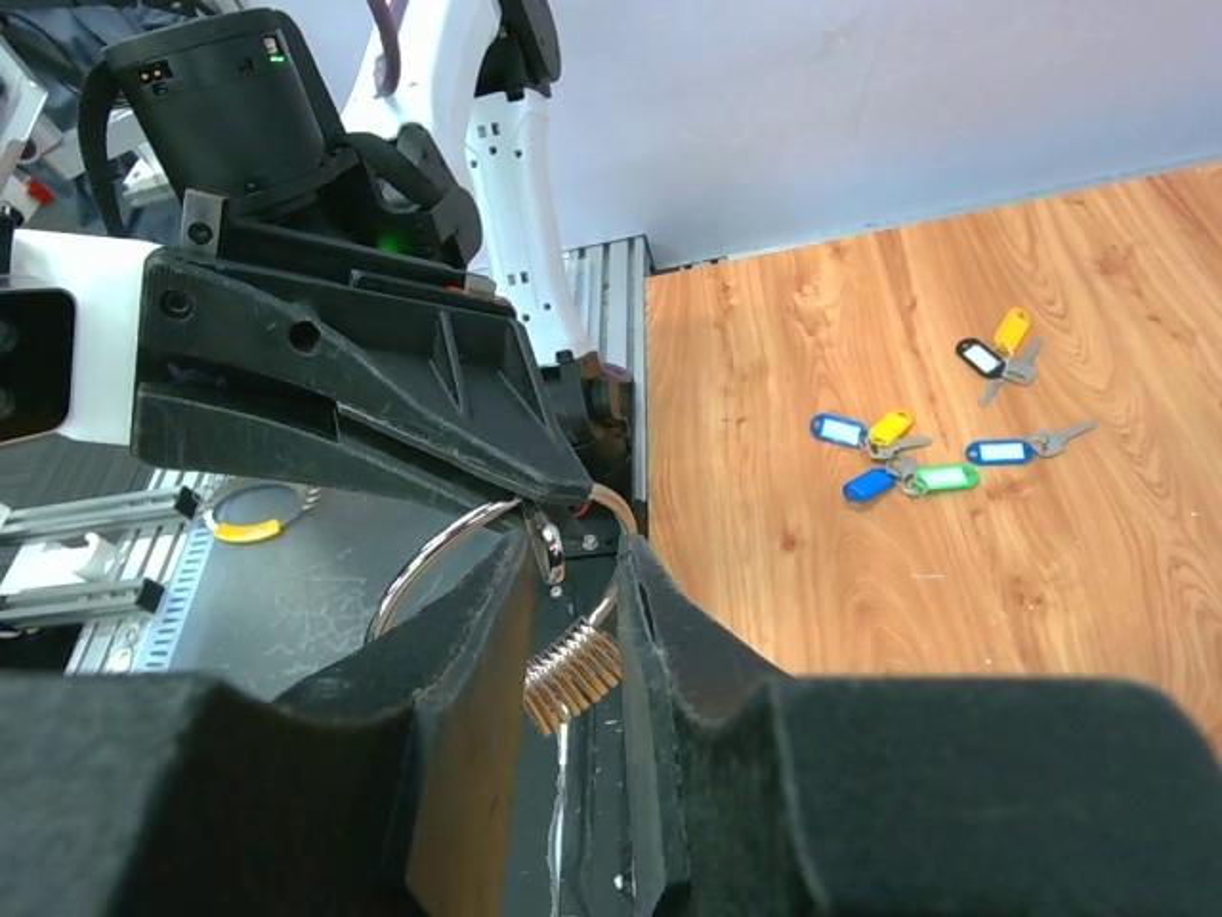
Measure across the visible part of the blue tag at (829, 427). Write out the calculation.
True span ~ 4.4 cm
Edges: (812, 422), (863, 437)
Apparent span = sqrt((863 - 812)**2 + (437 - 422)**2) = 53 px
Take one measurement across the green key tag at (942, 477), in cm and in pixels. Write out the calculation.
True span ~ 5.7 cm
Edges: (903, 483), (979, 473)
Apparent span = sqrt((979 - 903)**2 + (483 - 473)**2) = 77 px
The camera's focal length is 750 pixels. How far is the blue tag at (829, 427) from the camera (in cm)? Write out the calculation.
Distance from the camera = focal length * true span / apparent span = 750 * 4.4 / 53 = 62.3 cm
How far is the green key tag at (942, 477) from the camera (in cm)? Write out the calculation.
Distance from the camera = focal length * true span / apparent span = 750 * 5.7 / 77 = 55.5 cm
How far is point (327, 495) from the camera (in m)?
0.768
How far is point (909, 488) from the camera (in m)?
0.590
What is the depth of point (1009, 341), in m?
0.637
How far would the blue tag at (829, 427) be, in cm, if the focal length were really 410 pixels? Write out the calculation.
Distance from the camera = focal length * true span / apparent span = 410 * 4.4 / 53 = 34.0 cm
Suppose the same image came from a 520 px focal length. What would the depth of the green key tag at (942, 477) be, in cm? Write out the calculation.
Distance from the camera = focal length * true span / apparent span = 520 * 5.7 / 77 = 38.5 cm
